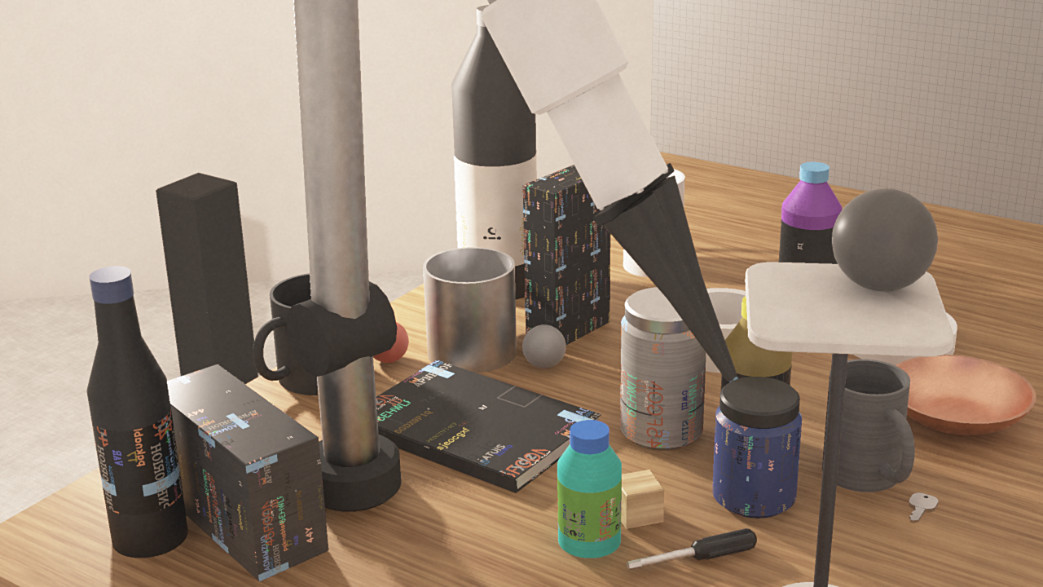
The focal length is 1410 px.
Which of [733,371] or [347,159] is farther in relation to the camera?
[347,159]

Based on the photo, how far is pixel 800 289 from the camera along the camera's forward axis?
3.050 ft

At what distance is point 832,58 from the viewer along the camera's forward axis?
5.851ft

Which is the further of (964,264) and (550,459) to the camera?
(964,264)

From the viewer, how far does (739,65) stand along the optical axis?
1.861 meters

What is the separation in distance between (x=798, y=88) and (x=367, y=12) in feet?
6.160

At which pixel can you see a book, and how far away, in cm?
(477, 424), 126.4 cm

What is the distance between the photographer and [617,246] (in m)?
1.670

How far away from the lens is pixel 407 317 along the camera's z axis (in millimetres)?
1503

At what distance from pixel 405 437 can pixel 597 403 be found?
19.2 cm

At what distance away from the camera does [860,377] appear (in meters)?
1.204

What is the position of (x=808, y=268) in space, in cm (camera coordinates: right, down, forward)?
(19.6, -1.7, 96.1)

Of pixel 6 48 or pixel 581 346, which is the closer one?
pixel 581 346

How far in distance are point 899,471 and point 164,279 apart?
2.864 metres

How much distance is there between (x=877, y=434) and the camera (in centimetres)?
115.5

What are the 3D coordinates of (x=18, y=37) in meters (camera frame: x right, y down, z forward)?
(-1.213, -0.618, 3.404)

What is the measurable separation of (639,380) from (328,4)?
0.429 metres

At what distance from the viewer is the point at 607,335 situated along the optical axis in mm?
1455
